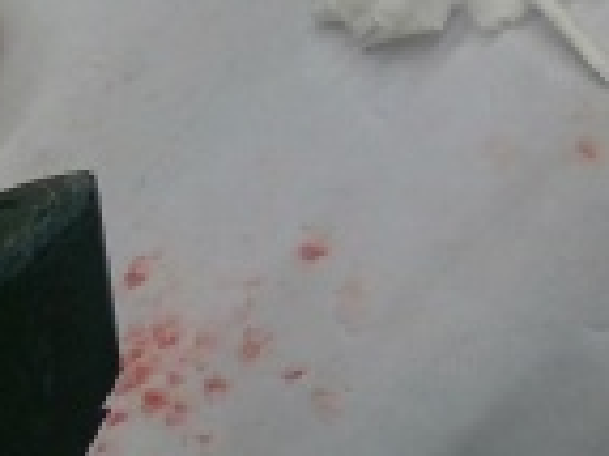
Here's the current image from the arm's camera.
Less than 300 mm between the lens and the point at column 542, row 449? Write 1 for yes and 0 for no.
1
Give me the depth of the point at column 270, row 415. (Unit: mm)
~136 mm
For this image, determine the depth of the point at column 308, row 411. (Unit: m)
~0.13 m
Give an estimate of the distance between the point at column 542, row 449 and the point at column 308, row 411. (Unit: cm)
~3 cm
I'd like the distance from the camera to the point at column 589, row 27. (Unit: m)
~0.15 m
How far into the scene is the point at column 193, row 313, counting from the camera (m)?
~0.15 m
